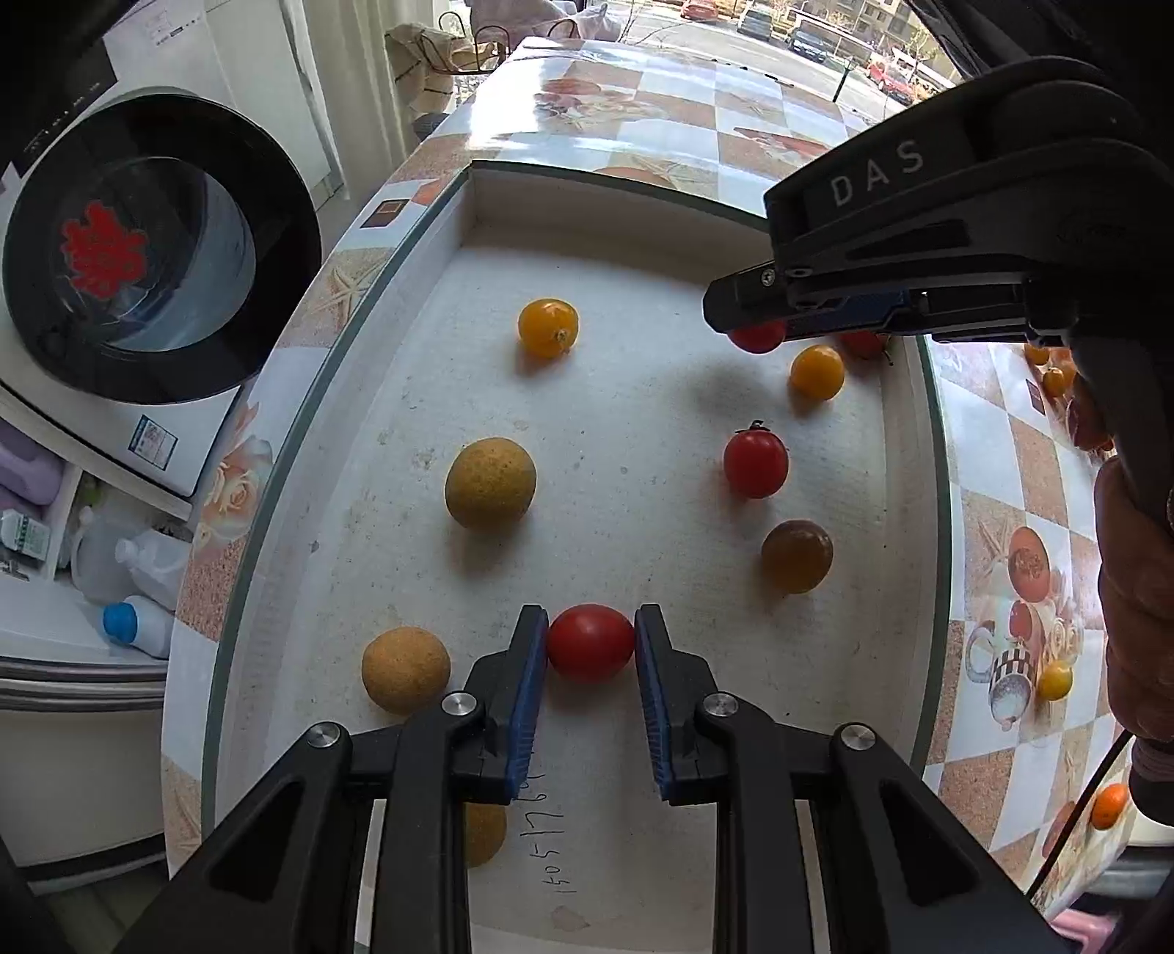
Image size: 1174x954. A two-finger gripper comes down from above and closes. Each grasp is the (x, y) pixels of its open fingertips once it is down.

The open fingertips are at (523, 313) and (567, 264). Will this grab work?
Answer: No

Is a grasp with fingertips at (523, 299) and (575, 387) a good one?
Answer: Yes

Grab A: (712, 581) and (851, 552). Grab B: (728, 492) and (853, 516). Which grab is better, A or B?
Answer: A

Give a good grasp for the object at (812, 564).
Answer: [[717, 564], [846, 557]]

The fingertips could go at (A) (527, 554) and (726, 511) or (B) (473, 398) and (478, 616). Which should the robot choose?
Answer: B

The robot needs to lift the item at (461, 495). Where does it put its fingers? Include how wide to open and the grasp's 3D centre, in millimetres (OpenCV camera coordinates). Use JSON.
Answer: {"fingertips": [[423, 528], [569, 467]], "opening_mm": 50, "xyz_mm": [-30, -1, 138]}

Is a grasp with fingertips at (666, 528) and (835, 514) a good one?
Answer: No

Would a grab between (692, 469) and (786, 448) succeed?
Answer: Yes

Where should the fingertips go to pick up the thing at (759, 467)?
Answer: [[690, 488], [791, 451]]

